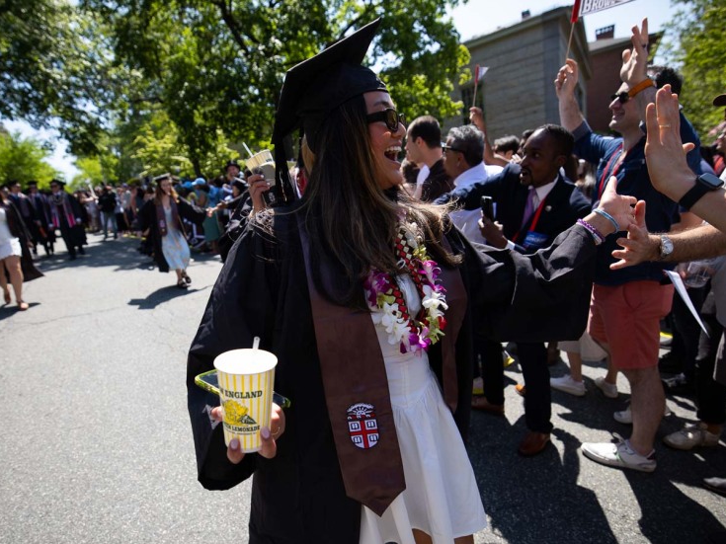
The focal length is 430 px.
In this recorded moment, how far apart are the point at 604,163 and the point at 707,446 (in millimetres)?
2056

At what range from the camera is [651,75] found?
10.2 ft

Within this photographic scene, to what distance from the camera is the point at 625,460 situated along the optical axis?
2.90 meters

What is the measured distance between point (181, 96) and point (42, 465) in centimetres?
1437

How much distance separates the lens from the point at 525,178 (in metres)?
3.09

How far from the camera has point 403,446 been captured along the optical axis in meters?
1.48

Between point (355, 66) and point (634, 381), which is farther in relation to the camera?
point (634, 381)

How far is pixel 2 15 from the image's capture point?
1377 centimetres

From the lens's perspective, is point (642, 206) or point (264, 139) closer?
point (642, 206)

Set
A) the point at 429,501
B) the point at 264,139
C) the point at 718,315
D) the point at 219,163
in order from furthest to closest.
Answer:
the point at 219,163, the point at 264,139, the point at 718,315, the point at 429,501

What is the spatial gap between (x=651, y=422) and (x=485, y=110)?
27262 mm

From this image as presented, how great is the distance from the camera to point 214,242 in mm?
11826

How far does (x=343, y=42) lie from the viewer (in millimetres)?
1435

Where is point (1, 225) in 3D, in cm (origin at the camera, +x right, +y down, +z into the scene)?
(-588, -76, 653)

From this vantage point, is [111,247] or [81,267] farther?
[111,247]

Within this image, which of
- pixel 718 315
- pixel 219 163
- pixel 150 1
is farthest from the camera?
pixel 219 163

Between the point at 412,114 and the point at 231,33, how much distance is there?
22.5ft

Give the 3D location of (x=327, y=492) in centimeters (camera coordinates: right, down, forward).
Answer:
(-12, 70, 137)

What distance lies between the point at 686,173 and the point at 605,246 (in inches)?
49.5

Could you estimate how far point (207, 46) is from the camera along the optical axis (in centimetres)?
1447

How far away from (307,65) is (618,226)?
1.29 meters

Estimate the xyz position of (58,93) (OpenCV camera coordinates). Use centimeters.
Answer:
(-1120, -658, 1497)

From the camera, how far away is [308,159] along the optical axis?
5.08ft
